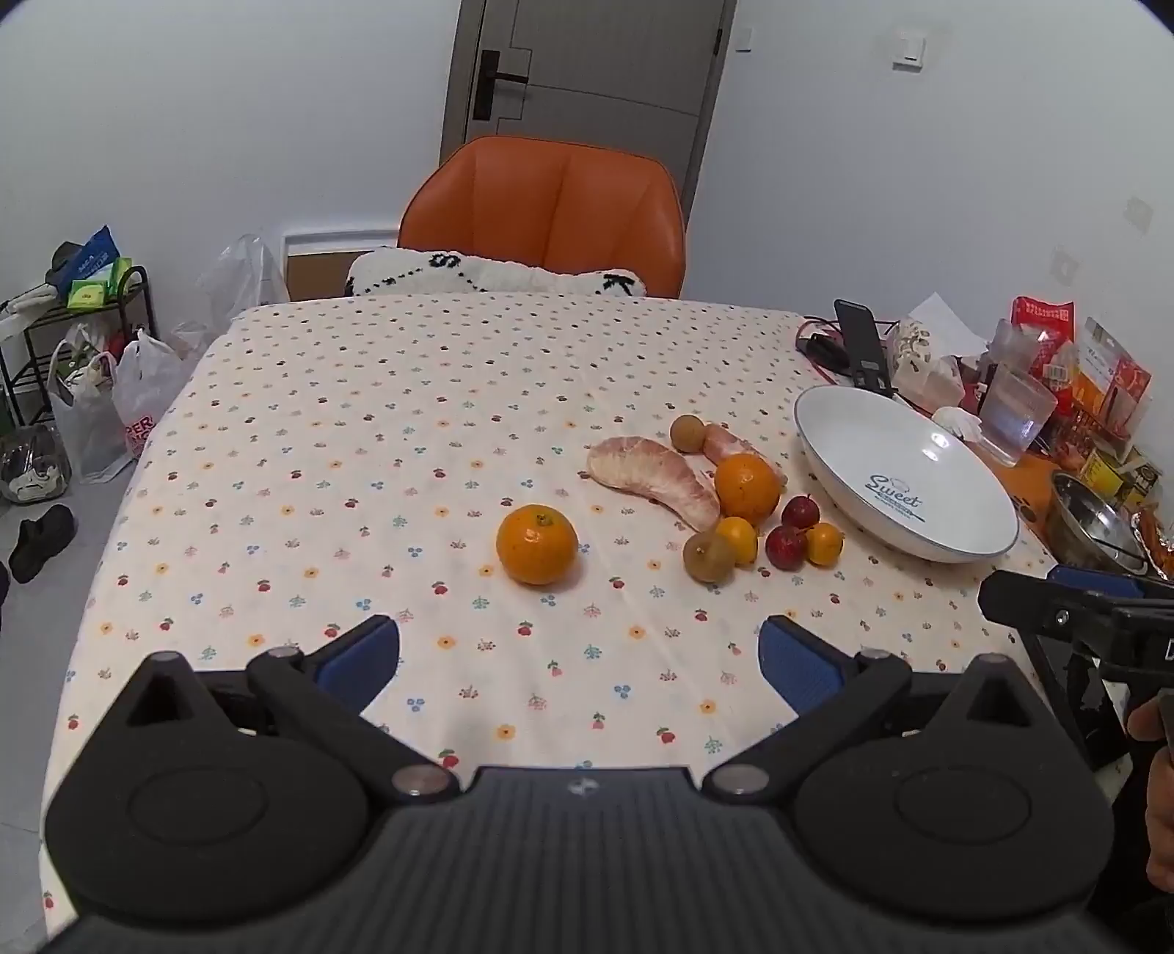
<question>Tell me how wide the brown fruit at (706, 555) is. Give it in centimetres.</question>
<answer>2.9 centimeters</answer>
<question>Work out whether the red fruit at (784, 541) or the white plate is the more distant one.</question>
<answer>the white plate</answer>
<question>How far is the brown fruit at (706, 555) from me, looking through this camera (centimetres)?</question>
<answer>27.4 centimeters</answer>
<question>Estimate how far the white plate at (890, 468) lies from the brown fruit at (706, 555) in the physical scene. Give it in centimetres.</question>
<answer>24.0 centimeters</answer>
